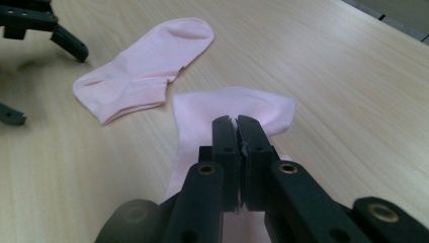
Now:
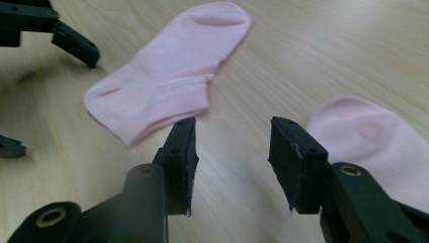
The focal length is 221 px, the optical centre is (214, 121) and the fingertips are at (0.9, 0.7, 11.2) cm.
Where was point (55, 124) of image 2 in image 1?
[48, 103]
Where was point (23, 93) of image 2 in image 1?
[24, 77]
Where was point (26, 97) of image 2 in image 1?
[26, 80]
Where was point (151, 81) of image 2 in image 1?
[126, 78]
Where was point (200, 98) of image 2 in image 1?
[160, 94]
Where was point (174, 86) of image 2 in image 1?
[143, 83]
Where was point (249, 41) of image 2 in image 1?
[209, 53]
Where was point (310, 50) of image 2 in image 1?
[253, 65]
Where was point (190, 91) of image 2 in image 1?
[154, 88]
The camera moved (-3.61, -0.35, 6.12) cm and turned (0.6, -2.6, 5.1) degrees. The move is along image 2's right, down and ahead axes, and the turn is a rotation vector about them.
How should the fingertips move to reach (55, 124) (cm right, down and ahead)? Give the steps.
Match in image 1: (48, 103)
Lens distortion: small
Corrected for the turn = (48, 103) rotated by (-0.6, 2.6, -5.1) degrees = (62, 120)
Parallax in x = 62 - 55 = 7 px, too small to triangulate
Depth by eye ≈ 17.2 cm
Right of the camera = (x - centre x) × depth / focal length = (55 - 214) × 17.2 / 221 = -12.4 cm
Down from the camera = (y - centre y) × depth / focal length = (124 - 121) × 17.2 / 221 = 0.2 cm
Offset = (right, down, depth) - fingertips = (-12.4, 0.2, 17.2) - (0.9, 0.7, 11.2) = (-13.3, -0.5, 6.0) cm
Is that point where the fingertips would close? no
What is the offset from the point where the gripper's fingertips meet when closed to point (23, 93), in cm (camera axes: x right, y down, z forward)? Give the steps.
Match in image 1: (24, 77)
Lens distortion: small
Corrected for the turn = (24, 77) rotated by (-0.6, 2.6, -5.1) degrees = (38, 97)
Parallax in x = 38 - 23 = 15 px
Pixels from centre = 38 - 214 = -176 px
Depth = (focal length × move right - pixels from centre × move ahead) / parallax = (221 × (-3.61) - (-176) × 6.12) / 15 = (-797.81 - (-1077.12)) / 15 = 279.31 / 15 = 18.6 cm
Right of the camera ≈ -16.2 cm
Down from the camera ≈ -2.4 cm
Offset = (right, down, depth) - fingertips = (-16.2, -2.4, 18.6) - (0.9, 0.7, 11.2) = (-17.1, -3.1, 7.4) cm
Is that point where the fingertips would close? no
